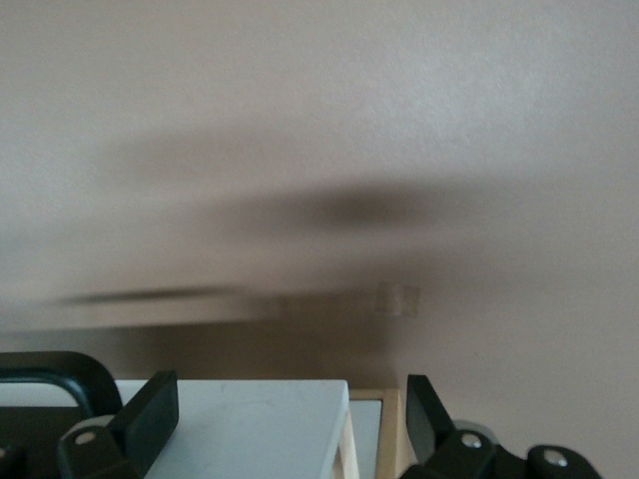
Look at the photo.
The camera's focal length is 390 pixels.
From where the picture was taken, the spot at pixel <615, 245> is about 23 centimetres away.
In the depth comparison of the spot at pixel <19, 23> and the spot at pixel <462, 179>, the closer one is the spot at pixel <462, 179>.
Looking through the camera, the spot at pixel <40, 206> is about 31 centimetres away.
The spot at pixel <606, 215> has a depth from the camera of 23 centimetres.
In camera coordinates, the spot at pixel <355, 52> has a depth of 24 centimetres.
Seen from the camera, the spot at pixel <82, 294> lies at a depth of 33 centimetres.
